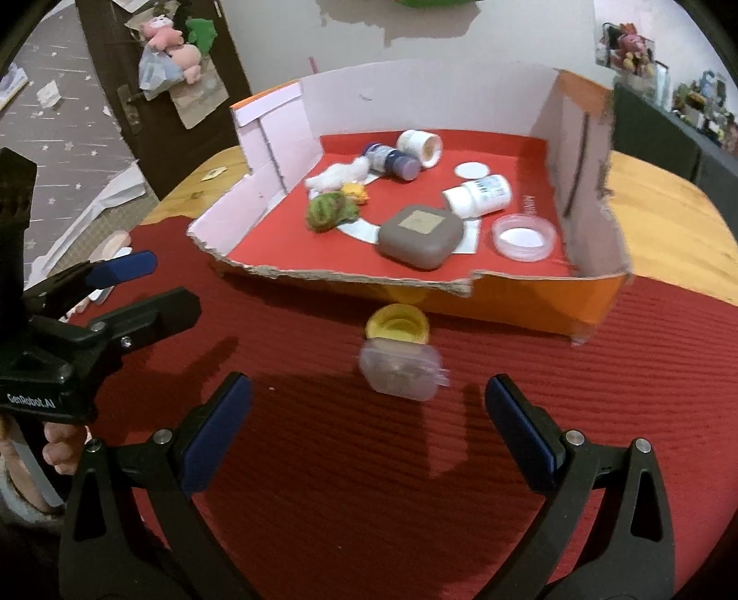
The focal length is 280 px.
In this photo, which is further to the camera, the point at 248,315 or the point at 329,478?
the point at 248,315

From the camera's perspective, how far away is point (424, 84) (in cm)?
21.2

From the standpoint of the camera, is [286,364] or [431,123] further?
[431,123]

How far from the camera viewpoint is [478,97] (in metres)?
0.201

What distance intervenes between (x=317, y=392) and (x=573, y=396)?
129mm

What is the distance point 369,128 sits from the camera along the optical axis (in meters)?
0.267

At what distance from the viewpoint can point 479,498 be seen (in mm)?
89

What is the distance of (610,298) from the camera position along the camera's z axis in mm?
87

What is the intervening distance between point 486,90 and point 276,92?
0.654ft

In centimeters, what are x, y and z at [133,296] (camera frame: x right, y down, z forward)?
(-26.3, 0.1, 24.3)

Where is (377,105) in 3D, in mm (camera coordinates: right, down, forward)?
(12, -194, 244)

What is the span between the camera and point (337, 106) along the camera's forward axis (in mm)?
256

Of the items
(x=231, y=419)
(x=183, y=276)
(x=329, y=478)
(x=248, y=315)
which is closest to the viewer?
(x=231, y=419)

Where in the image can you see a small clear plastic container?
[401,370]

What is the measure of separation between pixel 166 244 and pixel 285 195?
17.1 centimetres

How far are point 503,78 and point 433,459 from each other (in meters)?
0.287

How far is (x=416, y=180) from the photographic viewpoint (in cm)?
23.7

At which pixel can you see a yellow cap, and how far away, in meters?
(397, 324), 0.146 meters

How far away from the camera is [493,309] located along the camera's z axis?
0.117 m
